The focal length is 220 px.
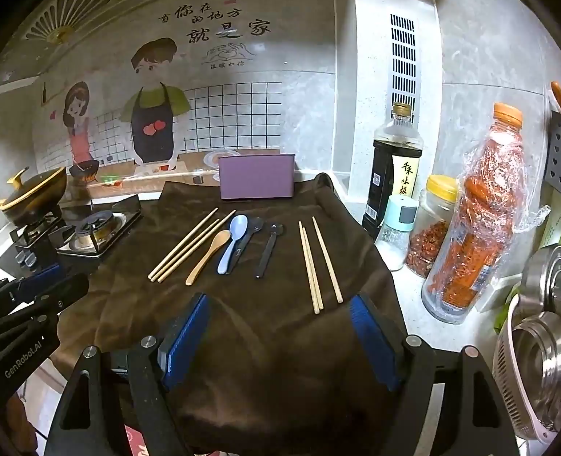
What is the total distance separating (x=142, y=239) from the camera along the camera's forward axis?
0.40 meters

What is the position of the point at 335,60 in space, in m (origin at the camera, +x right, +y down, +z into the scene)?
(0.147, -0.450, 0.463)

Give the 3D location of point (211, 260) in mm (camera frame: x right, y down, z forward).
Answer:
(-114, 52, 354)

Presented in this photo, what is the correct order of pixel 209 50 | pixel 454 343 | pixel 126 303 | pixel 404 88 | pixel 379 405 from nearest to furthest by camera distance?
1. pixel 379 405
2. pixel 454 343
3. pixel 126 303
4. pixel 404 88
5. pixel 209 50

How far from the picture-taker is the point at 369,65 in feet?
1.04

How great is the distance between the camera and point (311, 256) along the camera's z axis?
0.36 meters

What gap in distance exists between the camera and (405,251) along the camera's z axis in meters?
0.32

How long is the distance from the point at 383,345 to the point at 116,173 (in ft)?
2.87

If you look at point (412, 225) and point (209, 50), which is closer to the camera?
point (412, 225)

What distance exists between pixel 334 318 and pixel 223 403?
0.527ft

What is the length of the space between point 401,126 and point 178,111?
57.6 centimetres

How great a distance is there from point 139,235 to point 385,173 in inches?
19.29

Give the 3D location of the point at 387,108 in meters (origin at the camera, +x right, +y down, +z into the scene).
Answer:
(0.208, -0.235, 0.357)

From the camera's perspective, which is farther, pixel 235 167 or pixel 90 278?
pixel 235 167

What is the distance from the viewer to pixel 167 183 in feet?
1.93

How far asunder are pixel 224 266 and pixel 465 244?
332 mm

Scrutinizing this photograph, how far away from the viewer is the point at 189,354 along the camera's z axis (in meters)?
0.08

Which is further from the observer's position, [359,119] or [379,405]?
[359,119]

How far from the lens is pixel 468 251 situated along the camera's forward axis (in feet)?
0.62

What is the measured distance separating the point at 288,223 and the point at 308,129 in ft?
0.96

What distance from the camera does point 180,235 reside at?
418mm

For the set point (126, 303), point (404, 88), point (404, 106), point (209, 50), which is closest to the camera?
point (126, 303)

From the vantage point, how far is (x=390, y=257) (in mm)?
328
